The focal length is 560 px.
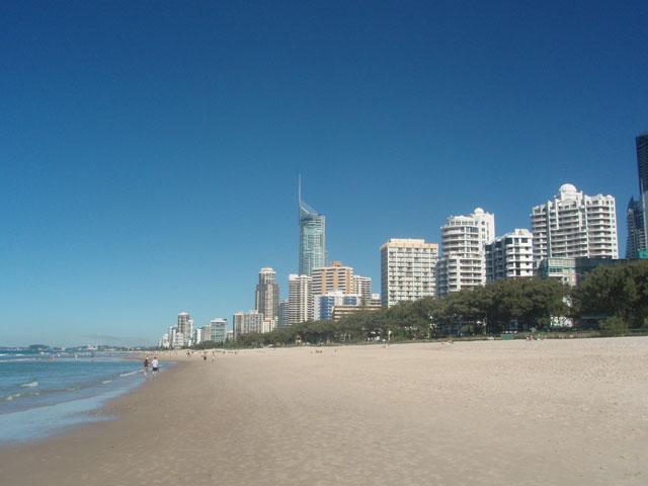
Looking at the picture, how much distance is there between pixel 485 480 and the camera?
8.95 m

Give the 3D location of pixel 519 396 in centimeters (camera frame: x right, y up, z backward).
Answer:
(618, -484, -1761)

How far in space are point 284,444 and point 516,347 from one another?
129 feet

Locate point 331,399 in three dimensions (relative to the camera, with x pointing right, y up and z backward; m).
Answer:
(0.28, -5.87, -20.95)

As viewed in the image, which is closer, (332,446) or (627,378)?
(332,446)

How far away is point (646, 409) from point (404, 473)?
7695 mm

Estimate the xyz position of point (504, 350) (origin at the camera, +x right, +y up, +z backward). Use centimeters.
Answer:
(1461, -872, -4512)

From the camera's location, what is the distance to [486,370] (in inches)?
1099

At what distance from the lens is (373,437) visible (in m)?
12.9

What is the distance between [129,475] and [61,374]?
62530 mm

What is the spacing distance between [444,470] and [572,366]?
19309mm

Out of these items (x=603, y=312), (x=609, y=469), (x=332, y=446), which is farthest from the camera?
(x=603, y=312)

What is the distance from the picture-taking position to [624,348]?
3438 cm

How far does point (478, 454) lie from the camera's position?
1064 centimetres

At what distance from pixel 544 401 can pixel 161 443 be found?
422 inches

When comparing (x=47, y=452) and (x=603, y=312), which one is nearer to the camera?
(x=47, y=452)

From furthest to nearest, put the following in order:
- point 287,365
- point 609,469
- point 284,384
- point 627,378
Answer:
point 287,365 → point 284,384 → point 627,378 → point 609,469

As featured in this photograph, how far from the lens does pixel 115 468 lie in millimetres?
11625

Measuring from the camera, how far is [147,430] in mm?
16703

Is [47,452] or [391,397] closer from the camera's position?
[47,452]

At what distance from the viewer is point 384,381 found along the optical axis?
86.5ft

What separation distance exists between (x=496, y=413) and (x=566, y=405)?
2.06 metres

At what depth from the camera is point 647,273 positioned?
205 ft
